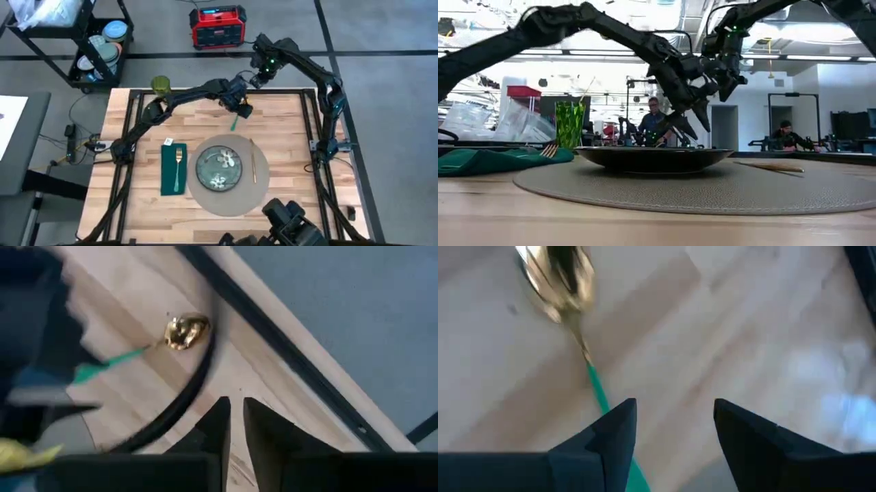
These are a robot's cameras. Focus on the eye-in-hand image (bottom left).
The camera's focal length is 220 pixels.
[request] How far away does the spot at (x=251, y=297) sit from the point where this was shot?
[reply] 9.9 in.
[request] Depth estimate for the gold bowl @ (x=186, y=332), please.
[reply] 10.8 in.
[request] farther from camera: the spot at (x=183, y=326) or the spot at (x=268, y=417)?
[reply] The spot at (x=183, y=326).
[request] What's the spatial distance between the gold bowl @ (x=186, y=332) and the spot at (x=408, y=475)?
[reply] 10.1 in.
